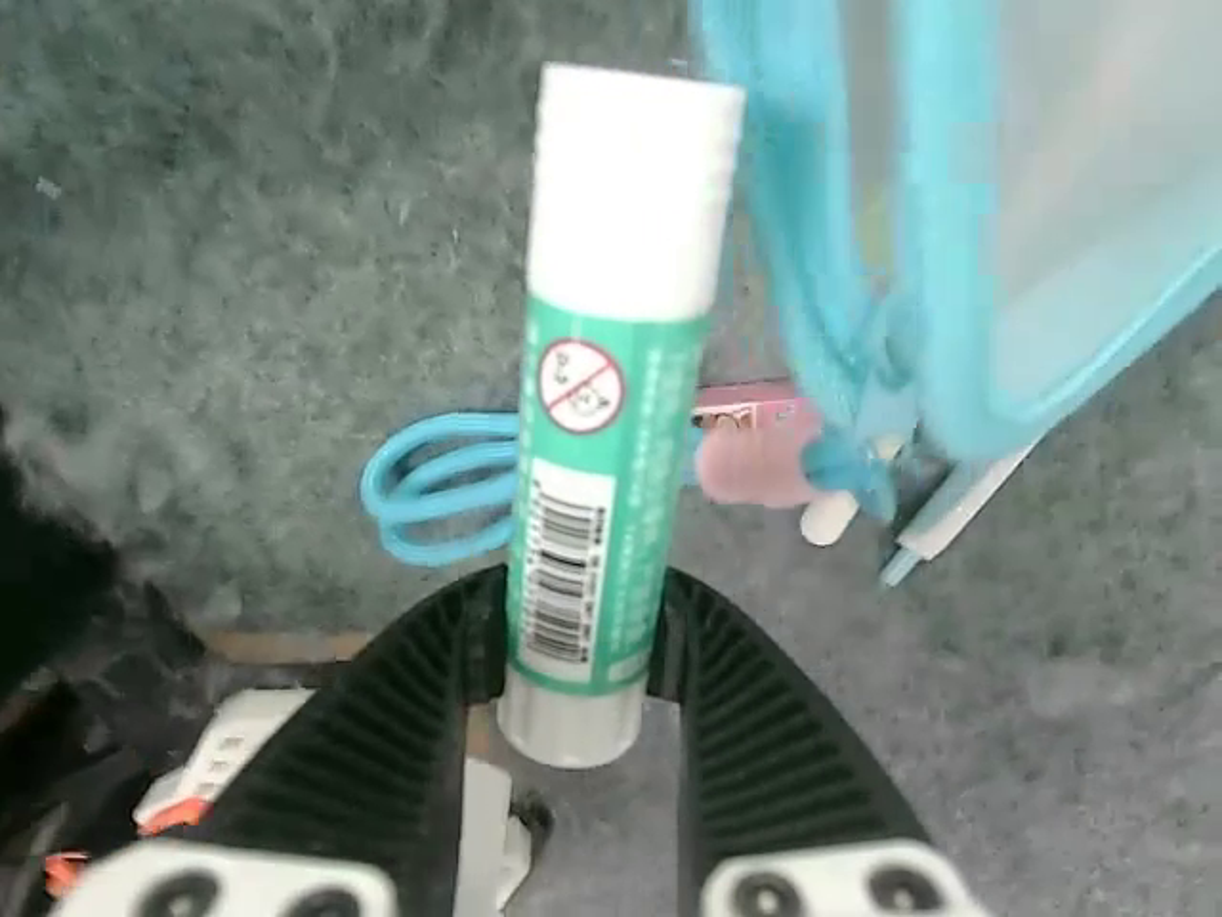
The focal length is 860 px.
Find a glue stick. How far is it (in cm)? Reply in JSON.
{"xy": [634, 148], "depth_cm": 8.8}
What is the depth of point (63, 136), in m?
0.19
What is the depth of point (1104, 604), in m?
0.25
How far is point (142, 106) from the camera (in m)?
0.19
